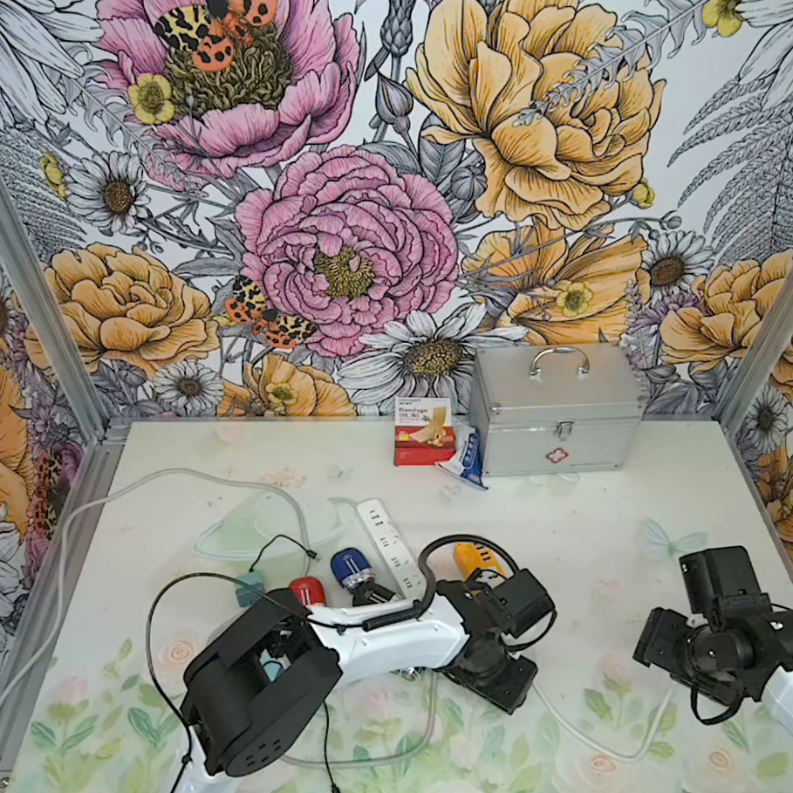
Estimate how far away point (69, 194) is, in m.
0.942
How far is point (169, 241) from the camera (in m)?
0.997
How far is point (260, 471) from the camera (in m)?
1.160
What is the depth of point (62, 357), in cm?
112.4
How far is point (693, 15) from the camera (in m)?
0.786
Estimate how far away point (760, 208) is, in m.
0.966
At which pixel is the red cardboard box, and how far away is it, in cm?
(425, 433), 117.1 cm
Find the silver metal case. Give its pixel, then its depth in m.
(542, 408), 1.062 m
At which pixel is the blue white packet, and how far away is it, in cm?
(466, 461), 112.1 cm
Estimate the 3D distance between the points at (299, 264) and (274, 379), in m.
0.247
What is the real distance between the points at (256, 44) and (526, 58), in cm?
33.1
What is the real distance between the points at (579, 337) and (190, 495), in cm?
72.0
